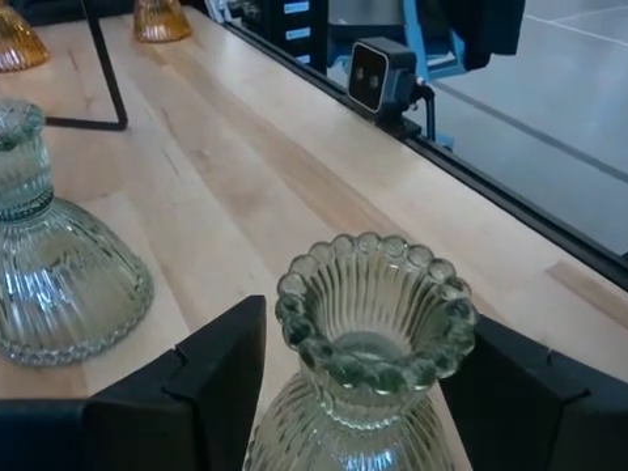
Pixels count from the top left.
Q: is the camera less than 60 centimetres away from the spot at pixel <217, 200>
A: Yes.
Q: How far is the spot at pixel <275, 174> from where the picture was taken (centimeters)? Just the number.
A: 27.5
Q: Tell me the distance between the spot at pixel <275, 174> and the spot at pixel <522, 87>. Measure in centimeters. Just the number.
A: 237.9
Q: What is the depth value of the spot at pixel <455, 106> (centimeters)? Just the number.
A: 214.5
